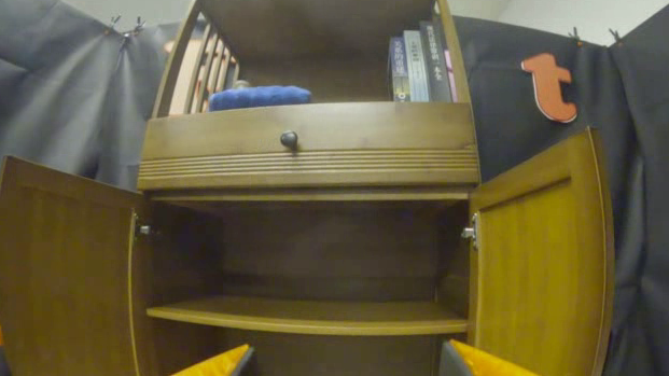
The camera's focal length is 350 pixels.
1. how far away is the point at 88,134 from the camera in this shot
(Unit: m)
0.818 meters.
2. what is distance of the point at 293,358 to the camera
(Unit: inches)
31.0 inches.
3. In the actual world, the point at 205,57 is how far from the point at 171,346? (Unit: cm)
79.8 centimeters.
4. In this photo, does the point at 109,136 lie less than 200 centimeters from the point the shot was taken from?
Yes.
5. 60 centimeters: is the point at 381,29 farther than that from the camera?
Yes.
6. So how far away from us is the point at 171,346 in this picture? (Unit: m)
0.545 meters.
